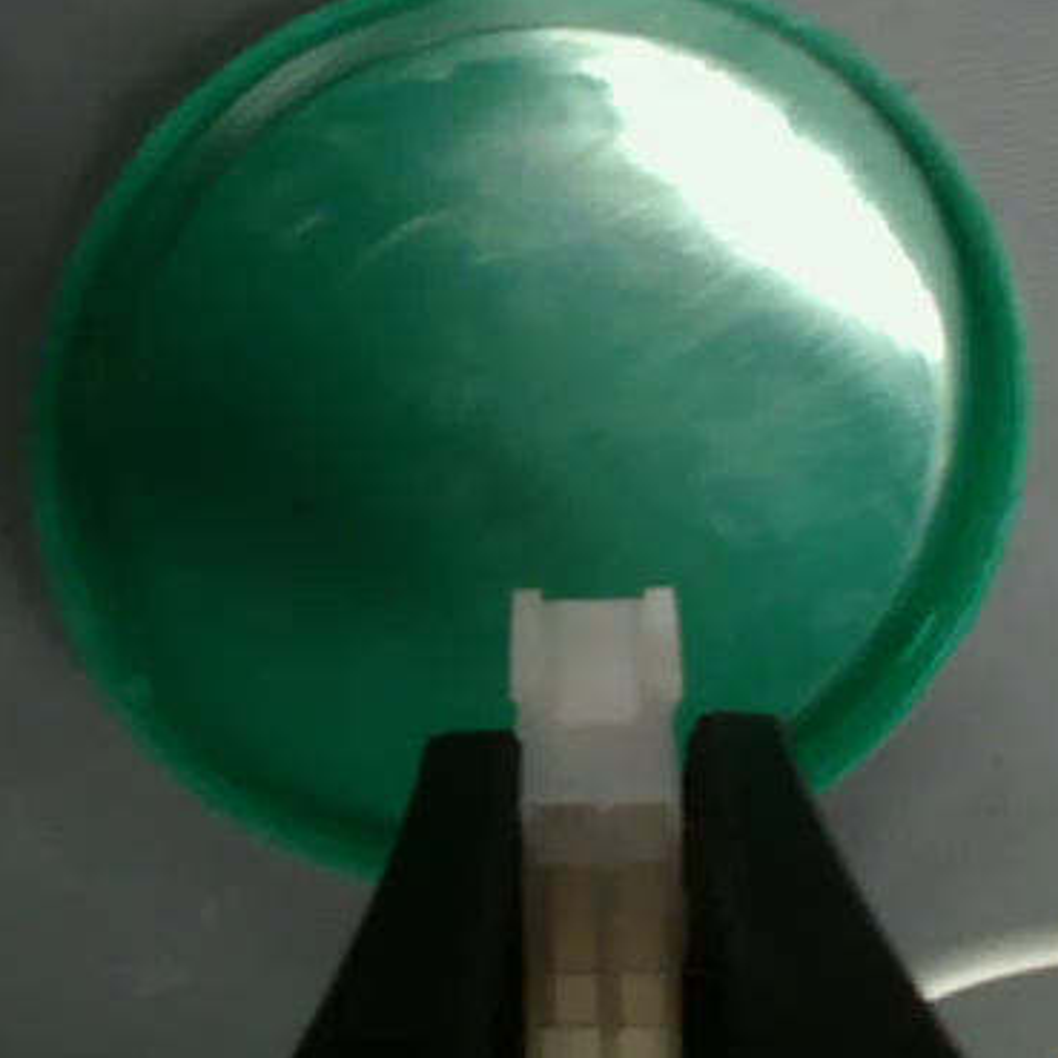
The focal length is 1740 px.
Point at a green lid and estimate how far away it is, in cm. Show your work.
Position in the image: (557, 273)
Endpoints: (39, 483), (1012, 305)
Size in pixels = sqrt((1012 - 39)**2 + (483 - 305)**2) = 989 px
Physical size ~ 9.1 cm
Distance from the camera = focal length * physical size / size in pixels = 1740 * 9.1 / 989 = 16.0 cm
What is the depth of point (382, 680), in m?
0.169
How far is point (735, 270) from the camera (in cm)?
15.9
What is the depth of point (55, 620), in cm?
16.6
